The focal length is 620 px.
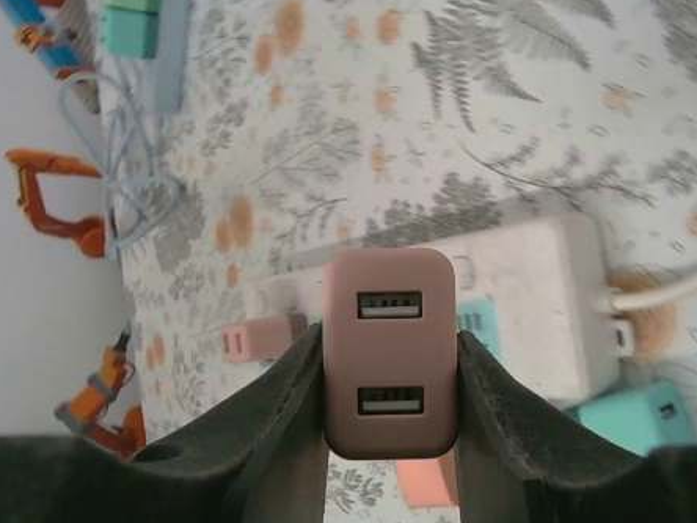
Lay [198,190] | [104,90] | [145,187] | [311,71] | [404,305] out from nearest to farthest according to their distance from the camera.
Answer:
[404,305] → [311,71] → [198,190] → [145,187] → [104,90]

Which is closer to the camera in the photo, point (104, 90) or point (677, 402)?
point (677, 402)

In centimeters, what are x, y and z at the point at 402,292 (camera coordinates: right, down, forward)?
(1.0, 0.6, 11.6)

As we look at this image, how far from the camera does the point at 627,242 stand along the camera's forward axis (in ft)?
0.840

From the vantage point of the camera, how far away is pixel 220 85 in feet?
1.829

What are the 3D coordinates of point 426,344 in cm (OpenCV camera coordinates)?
(1.4, 1.5, 11.4)

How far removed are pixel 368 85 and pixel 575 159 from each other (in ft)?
0.529

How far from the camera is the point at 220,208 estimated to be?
1.907 ft

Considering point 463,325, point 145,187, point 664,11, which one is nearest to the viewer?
point 664,11

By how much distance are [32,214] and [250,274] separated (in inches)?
18.55

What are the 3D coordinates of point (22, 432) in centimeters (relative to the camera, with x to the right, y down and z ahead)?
(-41.5, 21.9, 82.1)

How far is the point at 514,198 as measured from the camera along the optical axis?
0.996ft

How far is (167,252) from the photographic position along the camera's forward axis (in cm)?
70.6

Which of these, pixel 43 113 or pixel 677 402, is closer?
pixel 677 402

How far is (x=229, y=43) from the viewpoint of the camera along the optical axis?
53.6cm

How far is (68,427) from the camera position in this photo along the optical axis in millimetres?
852

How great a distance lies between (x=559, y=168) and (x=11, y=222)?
2.570 feet

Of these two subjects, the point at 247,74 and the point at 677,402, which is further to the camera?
the point at 247,74

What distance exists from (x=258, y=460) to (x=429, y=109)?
0.992ft

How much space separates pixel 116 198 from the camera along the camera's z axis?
33.10 inches

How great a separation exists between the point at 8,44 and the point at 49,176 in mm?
186

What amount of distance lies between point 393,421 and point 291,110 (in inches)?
15.10

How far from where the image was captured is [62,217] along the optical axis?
2.904 ft
